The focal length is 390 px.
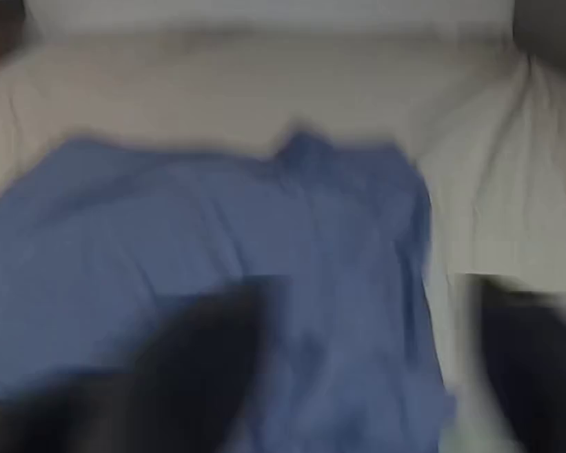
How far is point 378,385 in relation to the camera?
1.088 ft

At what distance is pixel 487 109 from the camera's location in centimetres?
72.3

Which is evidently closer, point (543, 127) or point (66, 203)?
point (66, 203)

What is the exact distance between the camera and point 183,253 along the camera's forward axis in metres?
0.484

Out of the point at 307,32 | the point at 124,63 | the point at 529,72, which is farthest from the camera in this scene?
the point at 307,32

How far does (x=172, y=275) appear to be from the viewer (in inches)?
18.06

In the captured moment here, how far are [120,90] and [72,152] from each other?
0.307 meters

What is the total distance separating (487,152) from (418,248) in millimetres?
276

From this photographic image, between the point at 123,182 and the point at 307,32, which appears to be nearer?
the point at 123,182

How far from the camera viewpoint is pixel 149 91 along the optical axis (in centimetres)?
90.0

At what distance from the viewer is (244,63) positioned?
3.391 feet

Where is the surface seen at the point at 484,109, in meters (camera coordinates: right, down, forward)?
(0.425, -0.236, 0.724)

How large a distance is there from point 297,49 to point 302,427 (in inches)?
42.30

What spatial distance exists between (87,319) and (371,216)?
0.366 metres

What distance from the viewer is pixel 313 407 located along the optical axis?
329 mm

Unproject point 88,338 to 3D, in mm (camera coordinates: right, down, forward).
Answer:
(-209, 129, 393)

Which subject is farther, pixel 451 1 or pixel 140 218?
pixel 451 1

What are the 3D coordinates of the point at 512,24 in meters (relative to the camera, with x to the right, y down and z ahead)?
(0.837, -0.717, 1.120)

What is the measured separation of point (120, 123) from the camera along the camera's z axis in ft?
2.524

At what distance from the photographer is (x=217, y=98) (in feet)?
2.774

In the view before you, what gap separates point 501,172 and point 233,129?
19.04 inches

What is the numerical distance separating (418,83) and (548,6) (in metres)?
0.525

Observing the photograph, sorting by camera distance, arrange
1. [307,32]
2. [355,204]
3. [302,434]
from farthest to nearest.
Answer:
[307,32], [355,204], [302,434]
